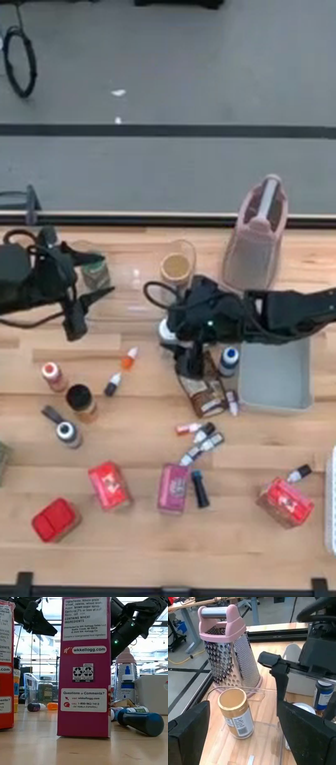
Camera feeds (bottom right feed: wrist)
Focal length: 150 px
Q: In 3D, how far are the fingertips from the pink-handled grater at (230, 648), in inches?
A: 10
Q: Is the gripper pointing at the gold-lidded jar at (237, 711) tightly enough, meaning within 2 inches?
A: Nope.
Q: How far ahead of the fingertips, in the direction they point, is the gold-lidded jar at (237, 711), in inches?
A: 6
